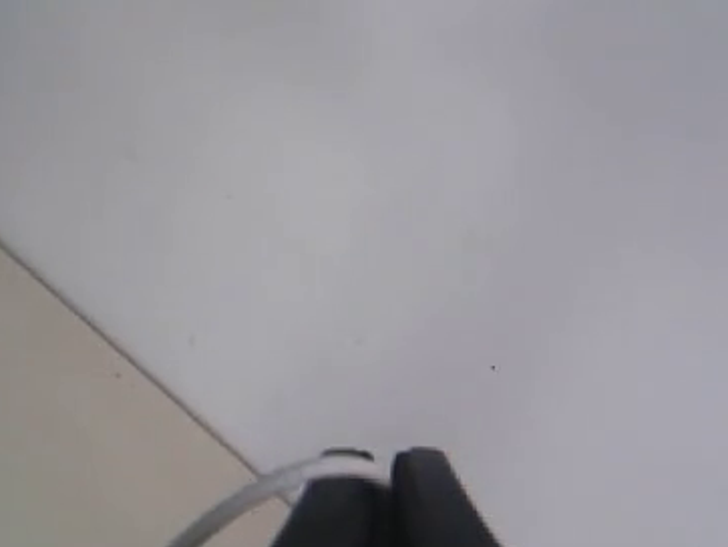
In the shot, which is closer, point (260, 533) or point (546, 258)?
point (546, 258)

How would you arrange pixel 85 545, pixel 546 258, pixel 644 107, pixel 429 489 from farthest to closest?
pixel 85 545 > pixel 546 258 > pixel 644 107 > pixel 429 489

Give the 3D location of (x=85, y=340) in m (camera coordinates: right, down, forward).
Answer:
(-0.172, 0.041, 0.618)

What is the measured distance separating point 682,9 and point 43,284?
438 mm

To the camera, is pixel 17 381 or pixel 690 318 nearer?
pixel 690 318

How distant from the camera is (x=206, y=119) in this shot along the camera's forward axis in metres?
0.519

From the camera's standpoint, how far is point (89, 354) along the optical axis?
61.1 centimetres

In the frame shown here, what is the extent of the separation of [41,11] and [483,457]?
346mm

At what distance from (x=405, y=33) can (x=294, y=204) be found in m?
0.113

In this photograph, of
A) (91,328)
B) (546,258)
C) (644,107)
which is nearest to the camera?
(644,107)

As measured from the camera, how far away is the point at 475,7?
413 millimetres

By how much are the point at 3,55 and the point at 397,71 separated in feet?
0.901

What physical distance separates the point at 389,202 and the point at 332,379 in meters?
0.112

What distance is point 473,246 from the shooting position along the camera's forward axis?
45.3cm

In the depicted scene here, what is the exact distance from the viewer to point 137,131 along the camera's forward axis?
550mm

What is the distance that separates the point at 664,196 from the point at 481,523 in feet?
1.056

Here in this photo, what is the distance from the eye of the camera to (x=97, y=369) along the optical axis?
0.604 metres

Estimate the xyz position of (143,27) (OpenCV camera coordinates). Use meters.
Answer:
(-0.116, -0.130, 0.521)

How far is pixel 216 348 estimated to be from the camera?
57.4 centimetres

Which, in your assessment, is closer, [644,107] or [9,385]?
[644,107]

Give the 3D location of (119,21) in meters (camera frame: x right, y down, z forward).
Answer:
(-0.130, -0.135, 0.529)

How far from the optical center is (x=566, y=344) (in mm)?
444

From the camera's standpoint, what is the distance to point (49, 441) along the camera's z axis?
55.1 centimetres
